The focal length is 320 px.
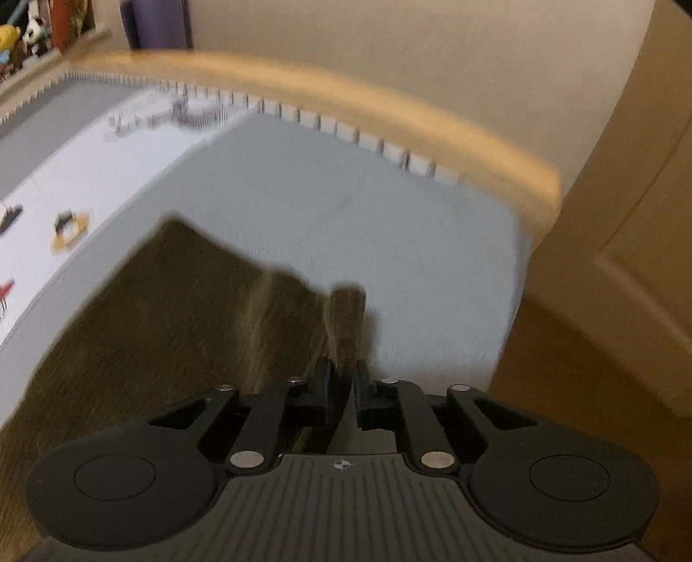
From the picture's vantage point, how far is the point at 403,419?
0.246 ft

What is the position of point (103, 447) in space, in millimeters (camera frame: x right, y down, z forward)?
(-52, 34, 50)

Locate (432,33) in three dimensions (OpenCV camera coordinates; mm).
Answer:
(200, -572, 520)

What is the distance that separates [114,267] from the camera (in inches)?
10.51

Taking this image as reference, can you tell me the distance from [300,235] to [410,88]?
1.962 feet

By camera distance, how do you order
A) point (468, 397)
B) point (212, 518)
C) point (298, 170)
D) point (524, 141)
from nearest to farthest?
1. point (212, 518)
2. point (468, 397)
3. point (298, 170)
4. point (524, 141)

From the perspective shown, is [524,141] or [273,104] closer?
[273,104]

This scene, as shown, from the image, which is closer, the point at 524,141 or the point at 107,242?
the point at 107,242

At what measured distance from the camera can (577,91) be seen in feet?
1.451

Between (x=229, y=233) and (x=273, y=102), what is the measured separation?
0.905 feet

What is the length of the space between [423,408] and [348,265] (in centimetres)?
21.5

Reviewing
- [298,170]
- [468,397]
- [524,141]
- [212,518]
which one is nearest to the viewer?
[212,518]

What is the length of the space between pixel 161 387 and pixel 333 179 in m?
0.283

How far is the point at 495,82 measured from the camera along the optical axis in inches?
21.32

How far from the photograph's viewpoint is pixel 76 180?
0.345m

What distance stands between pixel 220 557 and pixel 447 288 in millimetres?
280

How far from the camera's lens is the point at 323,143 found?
39.8 centimetres

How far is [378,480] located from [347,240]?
0.266 meters

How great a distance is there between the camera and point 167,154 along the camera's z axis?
1.230 ft

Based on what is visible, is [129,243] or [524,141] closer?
[129,243]

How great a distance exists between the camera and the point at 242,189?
1.104 ft

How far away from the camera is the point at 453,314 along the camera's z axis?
0.884 ft

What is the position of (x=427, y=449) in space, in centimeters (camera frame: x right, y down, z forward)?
(1.8, 3.3, 6.1)
